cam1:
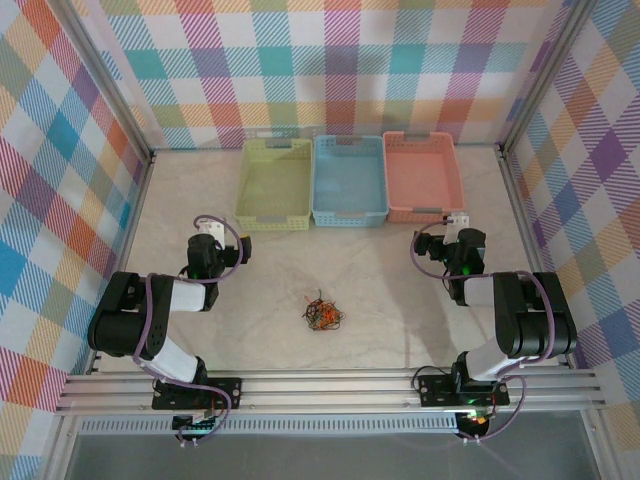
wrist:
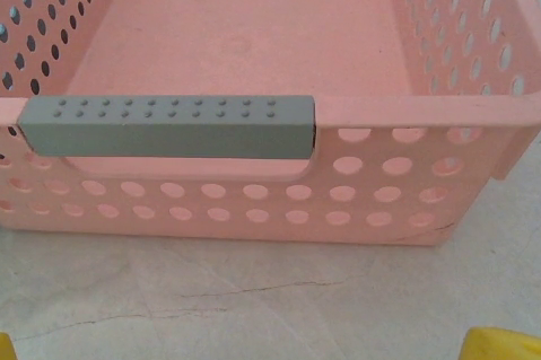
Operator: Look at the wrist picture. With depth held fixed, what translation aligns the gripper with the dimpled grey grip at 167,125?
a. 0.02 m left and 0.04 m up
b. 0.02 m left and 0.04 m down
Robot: a
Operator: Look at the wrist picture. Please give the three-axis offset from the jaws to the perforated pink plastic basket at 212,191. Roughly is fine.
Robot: 0.01 m left, 0.00 m up and 0.07 m forward.
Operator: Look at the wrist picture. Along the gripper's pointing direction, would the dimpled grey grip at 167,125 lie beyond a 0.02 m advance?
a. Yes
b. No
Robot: a
